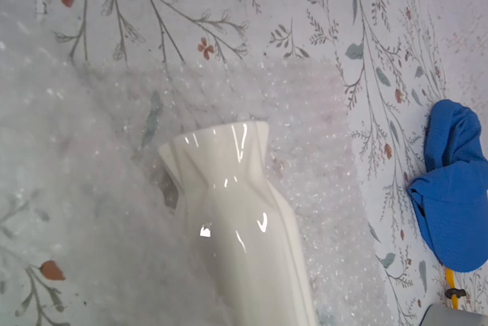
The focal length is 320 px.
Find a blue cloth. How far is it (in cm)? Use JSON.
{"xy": [447, 192], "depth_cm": 32.9}
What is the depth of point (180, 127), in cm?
18.1
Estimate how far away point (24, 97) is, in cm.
13.6
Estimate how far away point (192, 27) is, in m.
0.20
